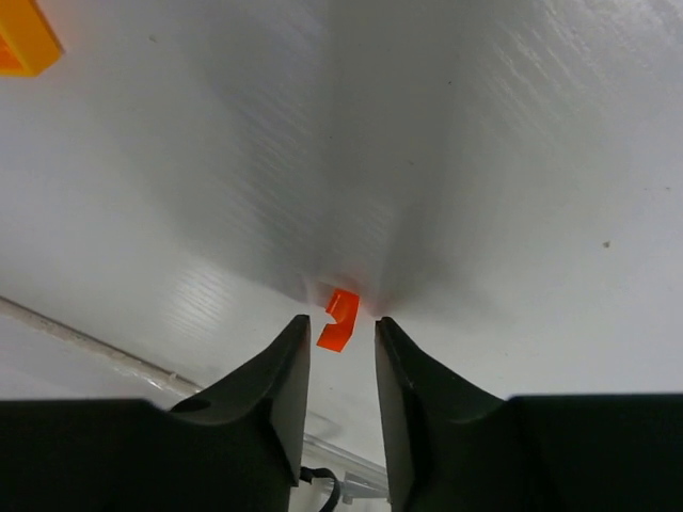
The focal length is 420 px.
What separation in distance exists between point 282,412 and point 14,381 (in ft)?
1.139

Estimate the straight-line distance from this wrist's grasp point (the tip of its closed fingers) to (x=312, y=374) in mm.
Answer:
73

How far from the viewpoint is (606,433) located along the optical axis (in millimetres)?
32

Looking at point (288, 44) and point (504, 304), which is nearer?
point (288, 44)

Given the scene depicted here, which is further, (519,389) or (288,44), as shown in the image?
(519,389)

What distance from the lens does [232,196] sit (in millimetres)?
120

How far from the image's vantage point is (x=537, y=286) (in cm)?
12.5

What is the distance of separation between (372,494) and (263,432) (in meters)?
0.301

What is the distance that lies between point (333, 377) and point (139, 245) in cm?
10.8

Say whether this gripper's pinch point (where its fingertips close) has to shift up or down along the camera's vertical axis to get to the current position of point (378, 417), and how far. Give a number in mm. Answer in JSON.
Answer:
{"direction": "down", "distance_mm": 68}

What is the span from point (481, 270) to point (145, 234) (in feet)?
0.366

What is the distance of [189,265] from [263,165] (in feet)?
0.205

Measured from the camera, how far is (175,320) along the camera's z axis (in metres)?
0.193

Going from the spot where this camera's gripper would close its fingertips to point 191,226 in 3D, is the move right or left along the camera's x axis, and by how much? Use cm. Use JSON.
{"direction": "left", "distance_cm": 4.8}

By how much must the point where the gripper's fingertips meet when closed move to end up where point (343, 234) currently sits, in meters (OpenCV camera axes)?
(0.001, -0.030, -0.025)

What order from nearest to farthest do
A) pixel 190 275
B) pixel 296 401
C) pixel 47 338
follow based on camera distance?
pixel 296 401
pixel 190 275
pixel 47 338

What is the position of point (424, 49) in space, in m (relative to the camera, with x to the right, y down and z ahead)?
(0.014, -0.040, 0.079)

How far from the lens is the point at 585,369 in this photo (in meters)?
0.155

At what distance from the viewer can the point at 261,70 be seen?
8.9cm

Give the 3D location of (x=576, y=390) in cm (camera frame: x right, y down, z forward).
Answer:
(9.3, 5.3, 16.9)

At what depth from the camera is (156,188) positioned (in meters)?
0.124

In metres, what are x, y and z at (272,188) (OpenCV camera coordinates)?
(-0.021, -0.020, 0.115)

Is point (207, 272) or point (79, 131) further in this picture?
point (207, 272)

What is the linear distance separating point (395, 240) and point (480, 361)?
75 mm

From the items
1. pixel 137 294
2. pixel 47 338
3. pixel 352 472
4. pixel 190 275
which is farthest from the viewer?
pixel 352 472

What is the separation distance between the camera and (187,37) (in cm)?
8.6

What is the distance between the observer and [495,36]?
0.074 meters
